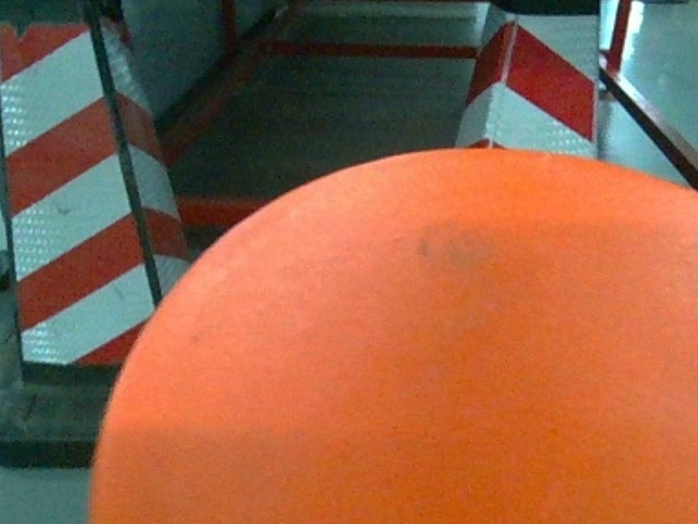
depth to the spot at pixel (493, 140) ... 86.9 cm
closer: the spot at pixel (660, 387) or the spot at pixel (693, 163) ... the spot at pixel (660, 387)
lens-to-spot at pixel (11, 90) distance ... 81.0 cm
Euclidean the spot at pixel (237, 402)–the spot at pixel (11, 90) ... 83.0 cm
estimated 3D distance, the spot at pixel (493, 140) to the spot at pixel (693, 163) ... 84.3 cm
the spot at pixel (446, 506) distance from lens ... 7.0 cm
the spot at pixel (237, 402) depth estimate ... 8.2 cm
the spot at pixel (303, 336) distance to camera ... 8.9 cm
